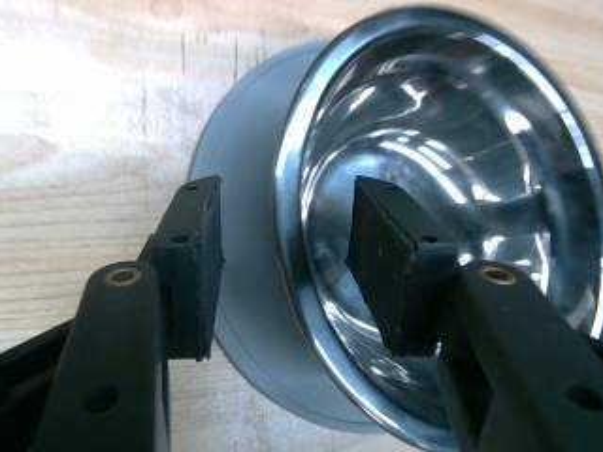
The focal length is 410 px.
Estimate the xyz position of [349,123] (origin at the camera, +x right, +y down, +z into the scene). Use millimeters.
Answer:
(18, -39, 157)

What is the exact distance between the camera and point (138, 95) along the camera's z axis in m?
0.141

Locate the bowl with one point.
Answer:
[449, 179]

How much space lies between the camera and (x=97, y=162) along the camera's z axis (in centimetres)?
13.2

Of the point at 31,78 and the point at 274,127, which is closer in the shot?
the point at 31,78

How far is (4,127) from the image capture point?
0.397ft

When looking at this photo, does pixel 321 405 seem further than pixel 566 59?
No

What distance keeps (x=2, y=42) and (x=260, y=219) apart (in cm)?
10.3

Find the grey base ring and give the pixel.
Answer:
(242, 283)

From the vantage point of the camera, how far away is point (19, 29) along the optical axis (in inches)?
4.98

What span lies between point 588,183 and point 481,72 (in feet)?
0.186

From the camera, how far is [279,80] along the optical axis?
0.533ft

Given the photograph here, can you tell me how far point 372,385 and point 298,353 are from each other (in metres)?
0.056

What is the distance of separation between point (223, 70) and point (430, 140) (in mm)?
88

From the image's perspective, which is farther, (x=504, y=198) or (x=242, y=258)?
(x=504, y=198)

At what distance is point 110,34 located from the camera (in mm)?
140

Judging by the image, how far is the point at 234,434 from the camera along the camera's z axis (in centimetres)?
14.1

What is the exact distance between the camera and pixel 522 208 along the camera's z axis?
0.172 meters

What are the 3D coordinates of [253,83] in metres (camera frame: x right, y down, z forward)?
(-0.019, -0.055, 0.158)
